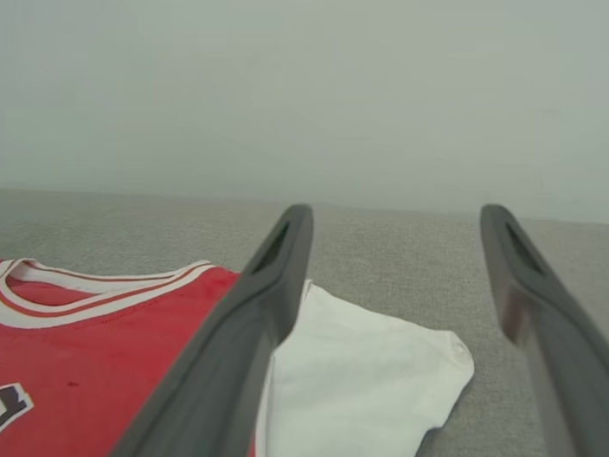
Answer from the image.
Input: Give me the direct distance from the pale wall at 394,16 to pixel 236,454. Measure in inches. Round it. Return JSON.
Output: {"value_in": 21}
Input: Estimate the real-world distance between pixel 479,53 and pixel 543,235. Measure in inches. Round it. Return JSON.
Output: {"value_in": 10}
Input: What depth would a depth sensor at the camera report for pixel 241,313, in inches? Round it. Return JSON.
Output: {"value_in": 3}
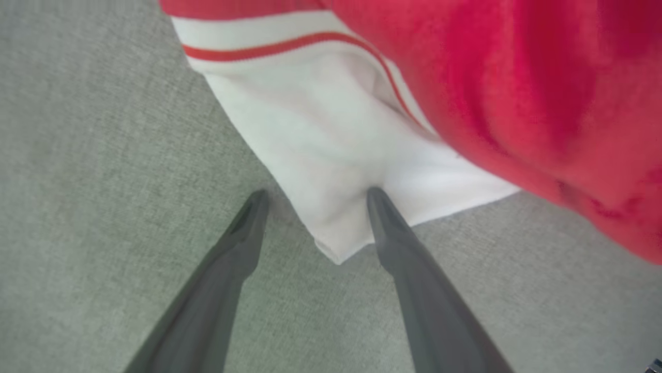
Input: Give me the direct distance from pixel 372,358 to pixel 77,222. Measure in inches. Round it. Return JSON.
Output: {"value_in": 5}
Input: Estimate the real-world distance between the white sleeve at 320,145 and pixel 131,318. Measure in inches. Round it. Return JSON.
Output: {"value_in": 4}
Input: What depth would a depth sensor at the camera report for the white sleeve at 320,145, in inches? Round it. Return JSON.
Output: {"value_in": 3}
